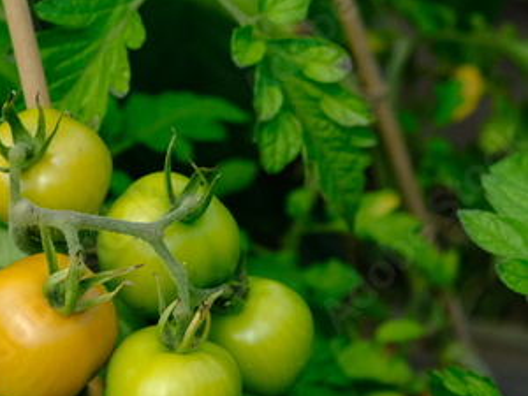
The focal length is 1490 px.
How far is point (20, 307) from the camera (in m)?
0.518
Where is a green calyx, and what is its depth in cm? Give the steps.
Location: (192, 189)
Edges: (171, 136), (199, 217)
Apparent size = √((199 - 171)² + (217 - 136)²) = 86 px
True size ≈ 3.1 cm
Depth = focal length · true size / apparent size = 1490 · 3.1 / 86 = 53.7 cm
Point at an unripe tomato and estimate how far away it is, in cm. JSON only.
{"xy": [34, 337], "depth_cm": 51.6}
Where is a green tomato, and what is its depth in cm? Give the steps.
Location: (180, 238)
Edges: (97, 245), (240, 243)
Apparent size = √((240 - 97)² + (245 - 243)²) = 143 px
True size ≈ 5.3 cm
Depth = focal length · true size / apparent size = 1490 · 5.3 / 143 = 55.2 cm
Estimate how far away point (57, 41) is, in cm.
65.3
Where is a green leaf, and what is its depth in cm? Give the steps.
Location: (314, 118)
Edges: (284, 39), (351, 220)
Apparent size = √((351 - 284)² + (220 - 39)²) = 193 px
True size ≈ 8.5 cm
Depth = focal length · true size / apparent size = 1490 · 8.5 / 193 = 65.6 cm
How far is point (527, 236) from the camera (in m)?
0.595
